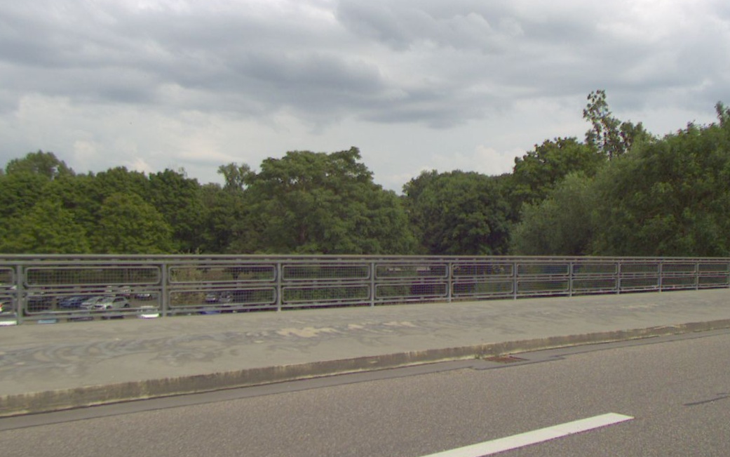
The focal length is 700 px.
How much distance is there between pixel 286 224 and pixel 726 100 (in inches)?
1523

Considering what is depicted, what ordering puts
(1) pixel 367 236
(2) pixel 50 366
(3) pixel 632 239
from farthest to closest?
1. (1) pixel 367 236
2. (3) pixel 632 239
3. (2) pixel 50 366

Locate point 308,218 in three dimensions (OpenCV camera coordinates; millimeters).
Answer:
(-4801, -810, 59665)

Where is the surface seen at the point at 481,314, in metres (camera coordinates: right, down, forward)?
(2.26, 1.61, 13.47)

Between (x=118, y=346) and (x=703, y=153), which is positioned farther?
(x=703, y=153)

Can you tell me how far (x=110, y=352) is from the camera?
856 cm

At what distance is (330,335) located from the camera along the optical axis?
1039cm

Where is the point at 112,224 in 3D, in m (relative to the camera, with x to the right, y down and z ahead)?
(-25.78, -0.41, 71.52)

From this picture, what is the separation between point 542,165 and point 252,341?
69.0 meters

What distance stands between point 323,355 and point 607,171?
35156 mm

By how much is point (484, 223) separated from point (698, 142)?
141ft

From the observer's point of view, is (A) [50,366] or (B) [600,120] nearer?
(A) [50,366]

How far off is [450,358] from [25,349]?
5484 mm

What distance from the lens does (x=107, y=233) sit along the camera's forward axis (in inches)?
2871

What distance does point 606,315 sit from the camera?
549 inches

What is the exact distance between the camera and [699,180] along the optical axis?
27907 millimetres

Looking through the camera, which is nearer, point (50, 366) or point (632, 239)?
point (50, 366)

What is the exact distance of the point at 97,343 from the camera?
916 centimetres

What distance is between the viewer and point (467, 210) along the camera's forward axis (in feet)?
257

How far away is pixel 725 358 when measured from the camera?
987cm

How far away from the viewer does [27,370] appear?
7.42 m

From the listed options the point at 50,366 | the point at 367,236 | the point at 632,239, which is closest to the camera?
the point at 50,366

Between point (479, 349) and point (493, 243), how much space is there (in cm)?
6733
